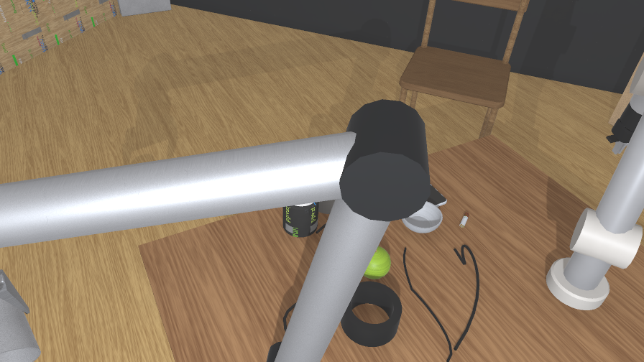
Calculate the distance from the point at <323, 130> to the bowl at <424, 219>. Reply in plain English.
About 153 cm apart.
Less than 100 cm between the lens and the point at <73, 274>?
no
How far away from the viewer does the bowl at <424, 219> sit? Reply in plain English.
It's roughly 108 cm from the lens.
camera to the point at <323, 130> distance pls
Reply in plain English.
Somewhere near 255 cm.
